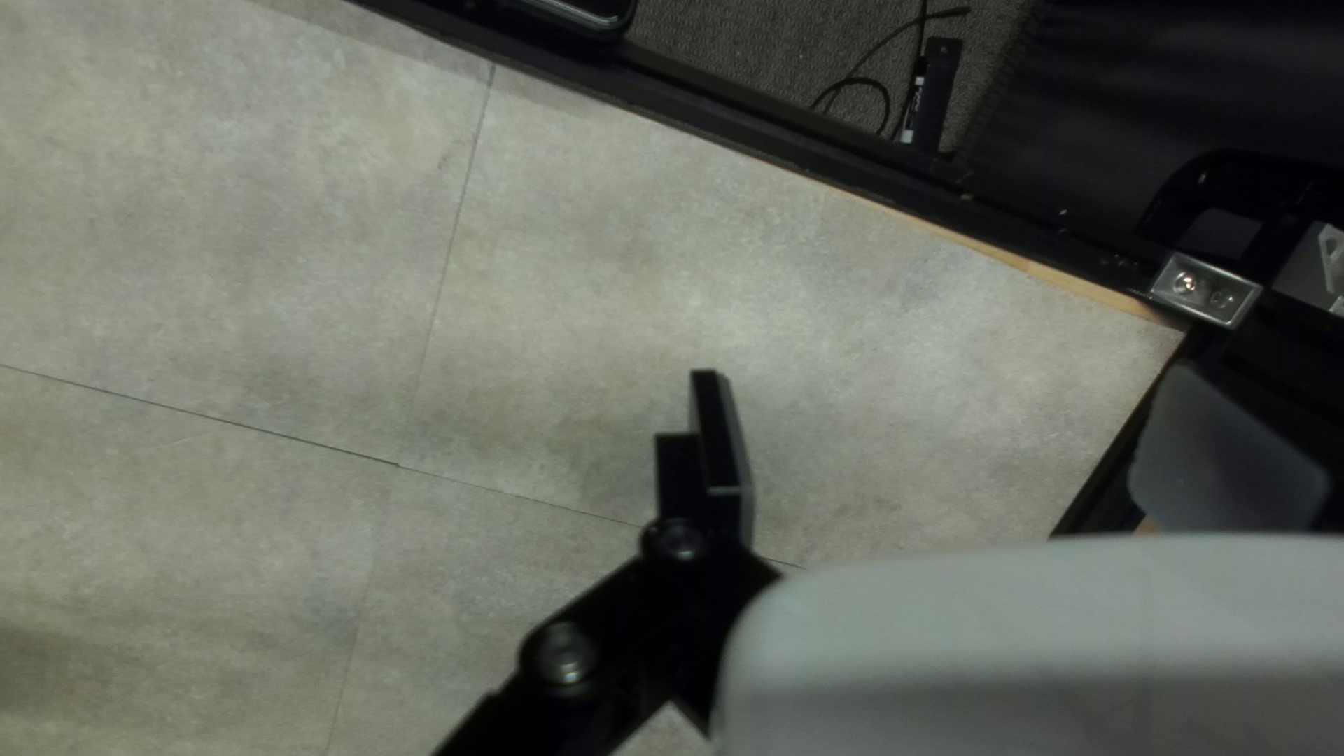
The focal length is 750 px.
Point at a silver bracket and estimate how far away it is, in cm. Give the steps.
Location: (1197, 287)
Endpoints: (1194, 316), (1215, 266)
Span in the image = √((1215 - 1194)² + (316 - 266)²) = 54 px
Real span ≈ 2.1 cm
Depth = focal length · real span / span in the image = 750 · 2.1 / 54 = 29.2 cm
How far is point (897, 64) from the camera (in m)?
1.092
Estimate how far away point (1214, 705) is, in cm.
6.5
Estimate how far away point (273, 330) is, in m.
0.292
